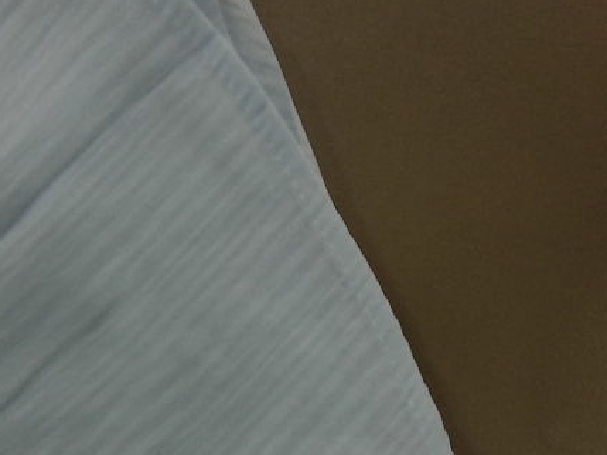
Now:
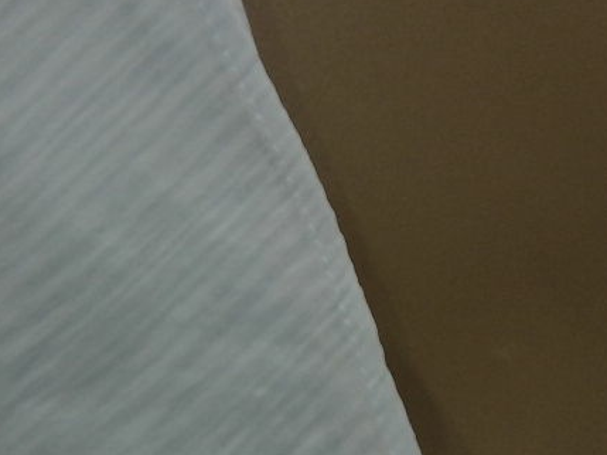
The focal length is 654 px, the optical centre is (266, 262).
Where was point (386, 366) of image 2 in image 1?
[452, 451]
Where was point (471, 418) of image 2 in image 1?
out of view
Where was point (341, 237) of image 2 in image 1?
[405, 341]
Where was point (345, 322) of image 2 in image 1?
[415, 415]
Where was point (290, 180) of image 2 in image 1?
[360, 298]
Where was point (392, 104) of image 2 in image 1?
[443, 225]
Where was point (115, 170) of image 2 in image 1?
[215, 298]
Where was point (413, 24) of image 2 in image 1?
[457, 156]
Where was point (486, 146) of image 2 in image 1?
[526, 256]
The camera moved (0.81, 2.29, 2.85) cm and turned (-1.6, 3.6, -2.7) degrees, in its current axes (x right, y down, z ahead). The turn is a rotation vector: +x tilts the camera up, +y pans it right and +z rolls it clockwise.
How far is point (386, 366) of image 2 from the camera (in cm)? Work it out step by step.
Match in image 1: (452, 451)
Lens distortion: small
Without the rotation = (452, 451) rotated by (1.6, -3.6, 2.7) degrees = (399, 436)
Disparity in y = 436 - 366 = 70 px
Pixels from centre = 436 - 262 = 174 px
Depth = (focal length * move down - pixels from centre * move ahead) / disparity = (654 * 2.29 - 174 * 2.85) / 70 = (1497.66 - 495.9) / 70 = 1001.76 / 70 = 14.3 cm
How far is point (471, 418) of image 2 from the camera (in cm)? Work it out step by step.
Match in image 1: out of view, so can't triangulate
Depth ≈ 14.6 cm
